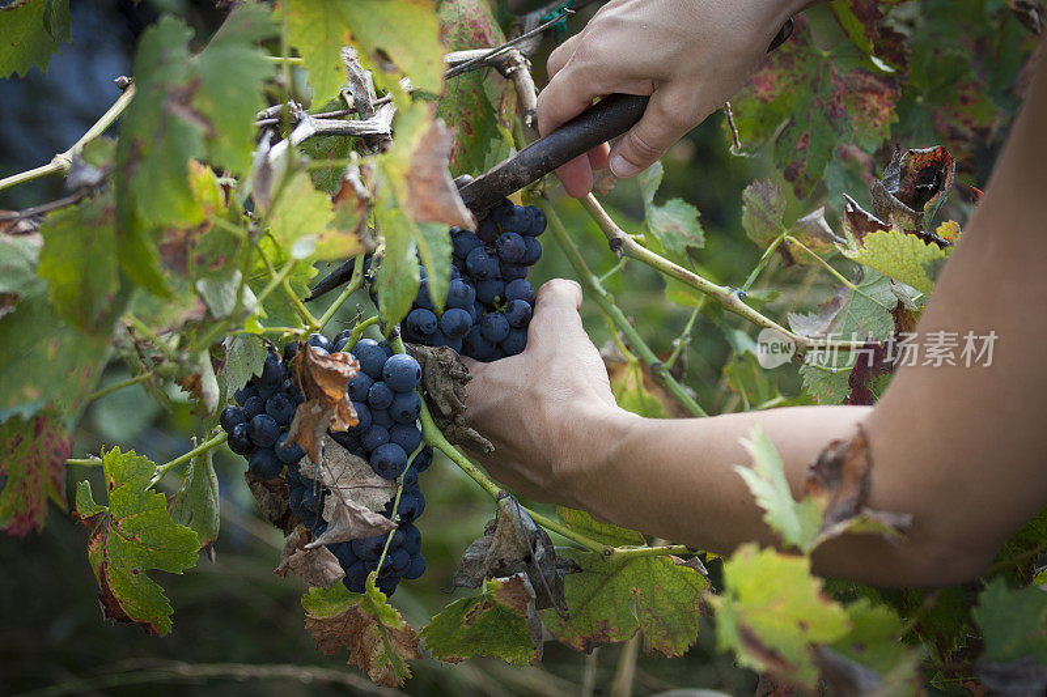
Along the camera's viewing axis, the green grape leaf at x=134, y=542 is 44.1 centimeters out.
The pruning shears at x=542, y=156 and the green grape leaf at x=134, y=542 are 22.1 centimeters apart.
